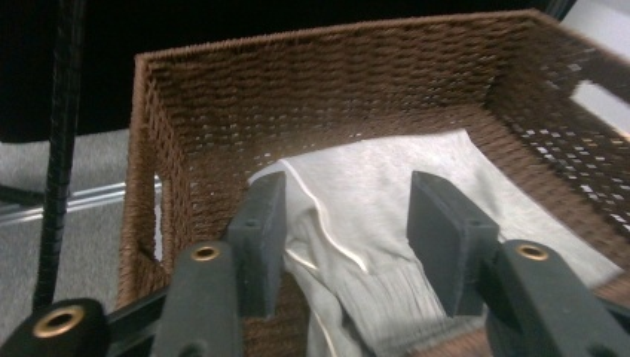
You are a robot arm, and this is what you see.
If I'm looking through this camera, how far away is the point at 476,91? Approx. 0.395m.
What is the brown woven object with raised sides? It is a basket.
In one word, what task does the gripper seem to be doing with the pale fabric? Picking
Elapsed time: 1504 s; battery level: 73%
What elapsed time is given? The elapsed time is 1504 s.
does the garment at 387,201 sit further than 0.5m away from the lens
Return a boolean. False
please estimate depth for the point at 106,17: Approx. 0.854m.
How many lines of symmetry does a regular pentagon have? A regular pentagon has five lines of symmetry.
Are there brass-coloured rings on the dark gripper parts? Yes, there are.
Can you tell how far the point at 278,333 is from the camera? Approx. 0.222m.
